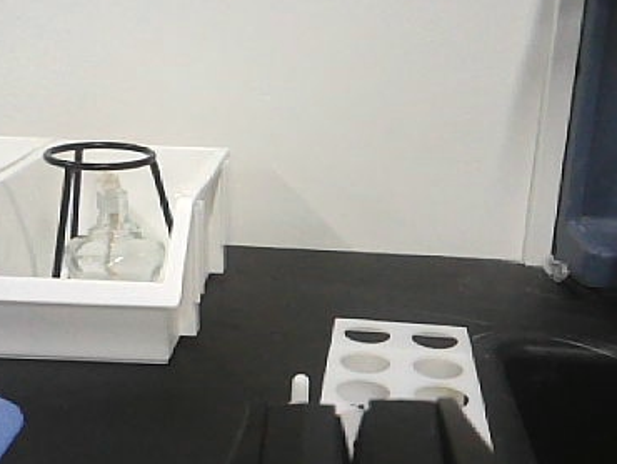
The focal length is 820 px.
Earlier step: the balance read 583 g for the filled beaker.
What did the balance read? The balance read 583 g.
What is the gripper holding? Nothing visible
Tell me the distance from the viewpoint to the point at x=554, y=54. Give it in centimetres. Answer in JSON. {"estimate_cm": 75.4}
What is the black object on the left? A ring-topped tripod stand
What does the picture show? A dark lab bench holds a white bin with a black tripod stand and a clear glass vessel, a white rack with round holes, and a black basin on the right, with dark gripper fingers at the bottom.
